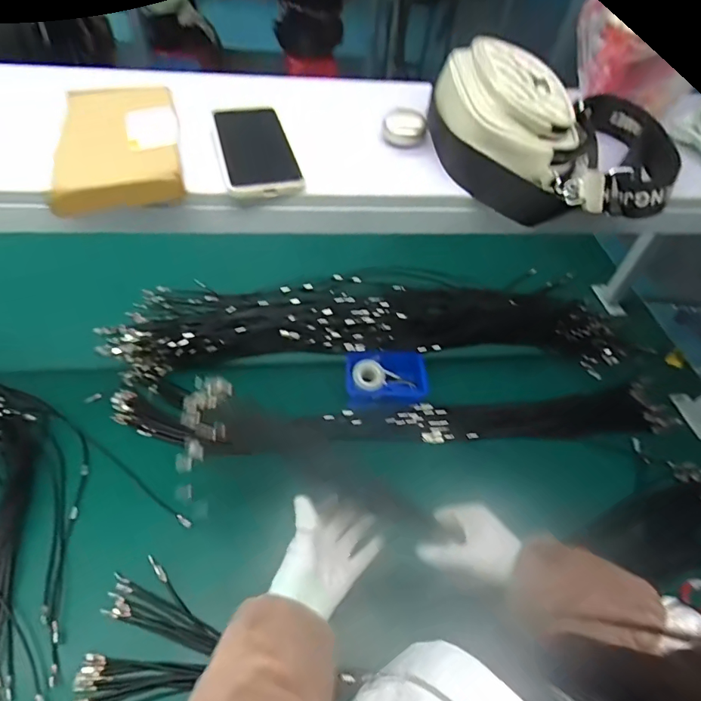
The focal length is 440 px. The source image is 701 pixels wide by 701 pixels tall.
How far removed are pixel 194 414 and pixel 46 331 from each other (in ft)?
1.597

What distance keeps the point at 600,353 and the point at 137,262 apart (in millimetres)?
981

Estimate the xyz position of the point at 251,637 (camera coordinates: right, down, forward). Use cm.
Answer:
(-8.4, 24.4, 37.5)

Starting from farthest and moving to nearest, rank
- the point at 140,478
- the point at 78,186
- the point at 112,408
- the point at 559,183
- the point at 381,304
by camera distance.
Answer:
the point at 381,304 > the point at 112,408 > the point at 140,478 > the point at 559,183 > the point at 78,186

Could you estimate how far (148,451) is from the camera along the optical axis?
731 mm

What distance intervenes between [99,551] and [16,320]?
1.594ft

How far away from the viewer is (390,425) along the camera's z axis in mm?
775

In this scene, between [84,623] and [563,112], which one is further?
[84,623]

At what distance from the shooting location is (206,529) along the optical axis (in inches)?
25.71

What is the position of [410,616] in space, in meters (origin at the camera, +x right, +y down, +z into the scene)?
(0.108, 0.477, 0.792)

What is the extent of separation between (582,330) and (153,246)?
0.927 metres

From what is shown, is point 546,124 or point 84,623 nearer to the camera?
point 546,124

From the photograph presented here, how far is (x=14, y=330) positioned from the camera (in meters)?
0.837

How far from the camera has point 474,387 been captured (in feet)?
3.056

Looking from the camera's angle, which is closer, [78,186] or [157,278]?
[78,186]

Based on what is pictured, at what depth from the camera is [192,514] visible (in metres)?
0.666

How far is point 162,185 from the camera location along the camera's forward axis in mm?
397

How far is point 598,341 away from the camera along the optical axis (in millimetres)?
930

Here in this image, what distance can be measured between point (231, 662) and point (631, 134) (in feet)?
2.316

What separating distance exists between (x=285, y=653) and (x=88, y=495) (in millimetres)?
462

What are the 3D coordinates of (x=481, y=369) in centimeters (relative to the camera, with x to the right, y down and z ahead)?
(27.6, 3.9, 93.1)

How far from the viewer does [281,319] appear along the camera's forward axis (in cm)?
90.3

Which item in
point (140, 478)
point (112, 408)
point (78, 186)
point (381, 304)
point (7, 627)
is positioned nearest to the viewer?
point (78, 186)
